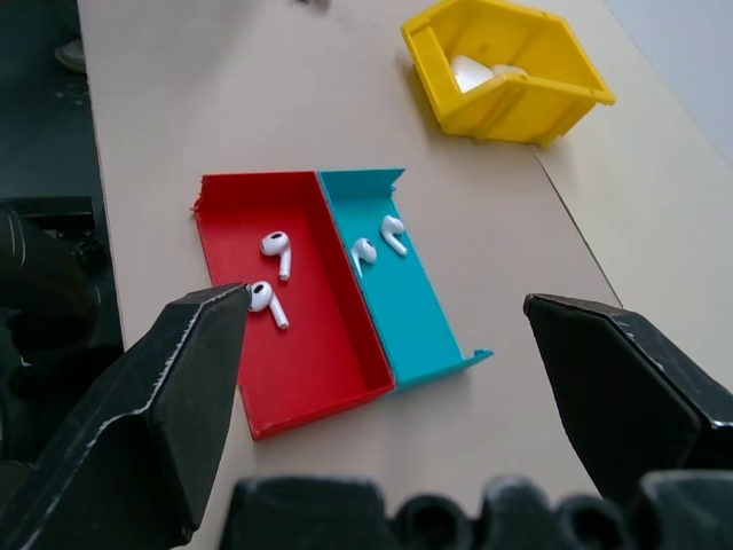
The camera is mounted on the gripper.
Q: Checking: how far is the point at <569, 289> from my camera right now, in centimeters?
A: About 38.8 centimeters from the camera.
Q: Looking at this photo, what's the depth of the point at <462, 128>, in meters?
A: Roughly 0.417 meters from the viewpoint.
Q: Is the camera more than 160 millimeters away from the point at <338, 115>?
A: yes
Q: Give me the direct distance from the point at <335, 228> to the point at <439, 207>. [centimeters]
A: Close to 12.4 centimeters.
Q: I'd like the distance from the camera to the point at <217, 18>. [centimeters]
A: It's 38.2 centimeters away.
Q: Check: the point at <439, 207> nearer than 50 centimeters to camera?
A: yes
